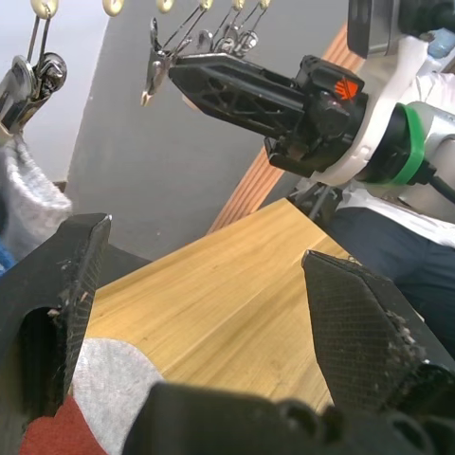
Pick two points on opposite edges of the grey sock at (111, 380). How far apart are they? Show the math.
Real span ≈ 8.3 cm
Edges: (87, 422), (131, 346)
Span in the image = sqrt((131 - 87)^2 + (422 - 346)^2) = 88 px
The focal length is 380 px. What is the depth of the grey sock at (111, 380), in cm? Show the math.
Depth = focal length * real span / span in the image = 380 * 8.3 / 88 = 35.8 cm
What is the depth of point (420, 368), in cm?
6.1
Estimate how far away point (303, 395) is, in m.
0.38
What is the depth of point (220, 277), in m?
0.49
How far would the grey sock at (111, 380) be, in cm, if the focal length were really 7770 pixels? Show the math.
Depth = focal length * real span / span in the image = 7770 * 8.3 / 88 = 732.9 cm
